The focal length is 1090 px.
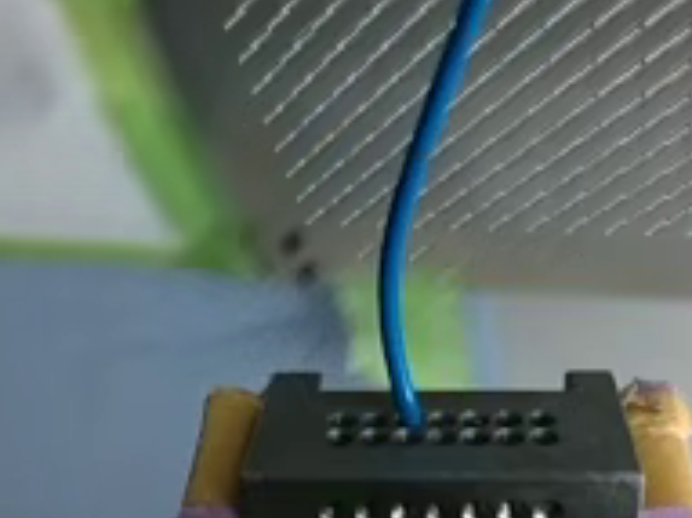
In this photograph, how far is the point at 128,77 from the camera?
52.4 centimetres

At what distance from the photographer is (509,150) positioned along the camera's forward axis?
51.4 cm

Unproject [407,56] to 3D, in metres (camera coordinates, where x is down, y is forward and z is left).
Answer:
(-0.089, 0.478, -0.027)

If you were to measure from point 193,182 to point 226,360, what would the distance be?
0.186 meters

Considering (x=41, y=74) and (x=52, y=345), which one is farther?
(x=52, y=345)

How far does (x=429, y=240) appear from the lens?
1.916 ft

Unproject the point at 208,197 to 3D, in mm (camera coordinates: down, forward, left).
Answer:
(-33, 593, 73)

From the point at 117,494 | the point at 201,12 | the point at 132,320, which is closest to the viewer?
the point at 201,12

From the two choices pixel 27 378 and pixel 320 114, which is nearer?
pixel 320 114

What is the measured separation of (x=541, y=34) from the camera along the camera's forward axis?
45.2cm

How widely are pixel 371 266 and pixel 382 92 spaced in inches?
5.55

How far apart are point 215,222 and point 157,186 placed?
0.038 m

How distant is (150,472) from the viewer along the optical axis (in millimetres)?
900

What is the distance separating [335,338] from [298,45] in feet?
0.830

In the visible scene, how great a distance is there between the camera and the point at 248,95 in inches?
20.44

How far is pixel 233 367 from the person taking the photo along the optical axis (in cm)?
74.3

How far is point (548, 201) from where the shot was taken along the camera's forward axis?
0.537 m

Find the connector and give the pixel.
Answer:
(443,472)
